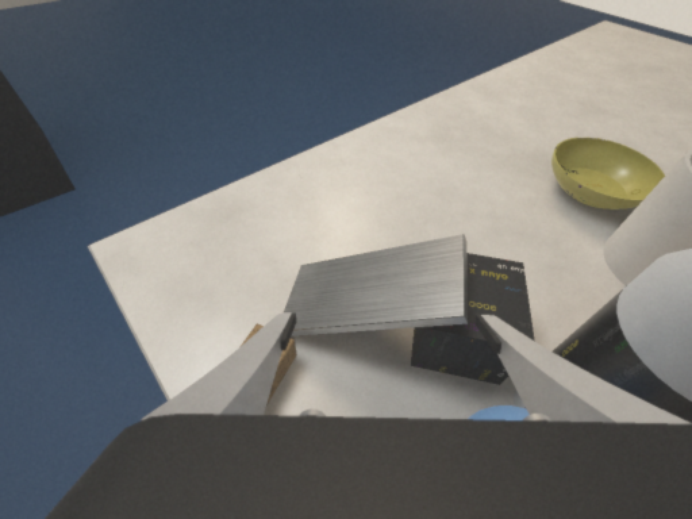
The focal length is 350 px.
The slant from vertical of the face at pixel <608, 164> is 43°.
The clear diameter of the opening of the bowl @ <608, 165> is 10.1cm.
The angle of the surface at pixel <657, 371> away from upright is 1°.
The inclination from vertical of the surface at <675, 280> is 28°.
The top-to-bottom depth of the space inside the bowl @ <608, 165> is 2.7cm.
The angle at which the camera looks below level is 51°.
